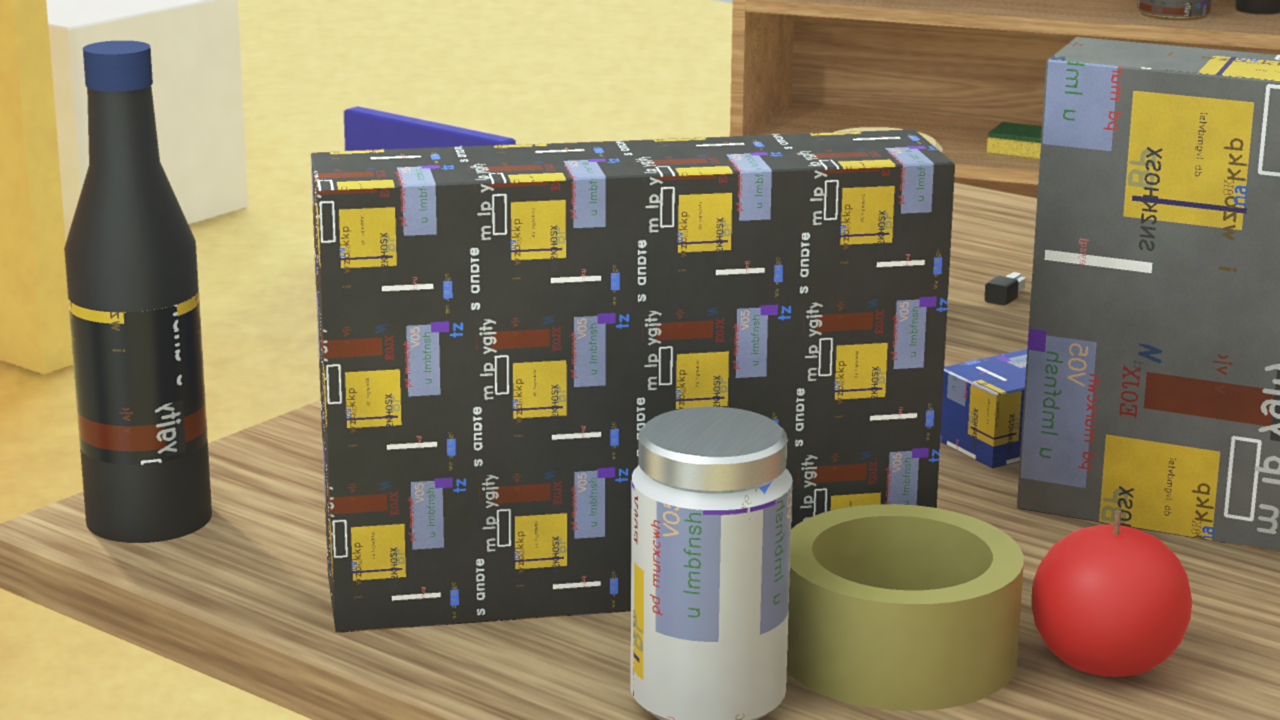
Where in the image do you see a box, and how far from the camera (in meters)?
(601,329), 0.994 meters

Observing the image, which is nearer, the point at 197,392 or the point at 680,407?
the point at 680,407

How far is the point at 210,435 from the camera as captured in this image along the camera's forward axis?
3.514m

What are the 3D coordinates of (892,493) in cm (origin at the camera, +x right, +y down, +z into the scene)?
(11.2, 5.9, 104.5)

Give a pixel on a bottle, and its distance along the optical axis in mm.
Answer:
(135, 318), 1070 mm

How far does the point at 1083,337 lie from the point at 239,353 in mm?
2882

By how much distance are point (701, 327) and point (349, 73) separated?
491.2cm

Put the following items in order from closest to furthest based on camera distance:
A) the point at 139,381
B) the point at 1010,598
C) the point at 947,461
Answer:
the point at 1010,598 → the point at 139,381 → the point at 947,461

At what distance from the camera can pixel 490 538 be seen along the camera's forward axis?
1017 mm

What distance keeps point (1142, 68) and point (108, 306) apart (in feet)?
1.580

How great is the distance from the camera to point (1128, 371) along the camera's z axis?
1.108m

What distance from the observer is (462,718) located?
94.8 cm

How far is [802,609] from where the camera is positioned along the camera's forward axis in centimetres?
96.8

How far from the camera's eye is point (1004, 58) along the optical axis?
3.010 meters

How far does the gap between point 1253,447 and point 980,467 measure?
0.156 metres

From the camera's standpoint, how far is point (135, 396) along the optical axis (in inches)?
42.63

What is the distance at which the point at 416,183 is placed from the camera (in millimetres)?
960

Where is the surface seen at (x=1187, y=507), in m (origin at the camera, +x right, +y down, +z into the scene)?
(0.261, 0.070, 1.117)

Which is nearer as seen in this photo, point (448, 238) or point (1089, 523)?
point (448, 238)
